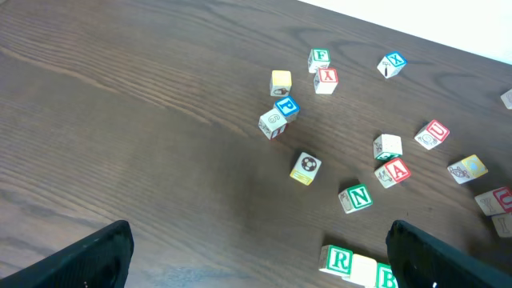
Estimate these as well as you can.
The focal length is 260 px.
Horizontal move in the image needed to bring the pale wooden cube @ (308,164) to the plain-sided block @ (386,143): right.
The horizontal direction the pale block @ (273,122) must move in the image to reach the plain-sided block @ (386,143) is right.
